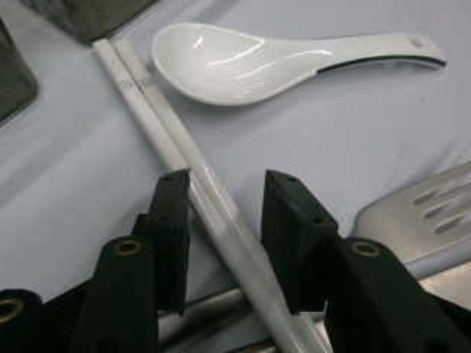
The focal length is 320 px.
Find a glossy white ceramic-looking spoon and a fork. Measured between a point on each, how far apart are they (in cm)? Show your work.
Glossy white ceramic-looking spoon: pixel (230, 68), depth ~ 13.3 cm
Fork: pixel (412, 224), depth ~ 11.6 cm
Gap across the image ~ 9.1 cm
Depth gap = 13.3 - 11.6 = 1.7 cm
Distance = sqrt(gap across the image**2 + depth gap**2) = sqrt(9.1**2 + 1.7**2) = 9.3 cm
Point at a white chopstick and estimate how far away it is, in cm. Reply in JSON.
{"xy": [296, 336], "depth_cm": 8.2}
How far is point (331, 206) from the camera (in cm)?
12.0
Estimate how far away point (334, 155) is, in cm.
12.9
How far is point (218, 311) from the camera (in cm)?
10.2
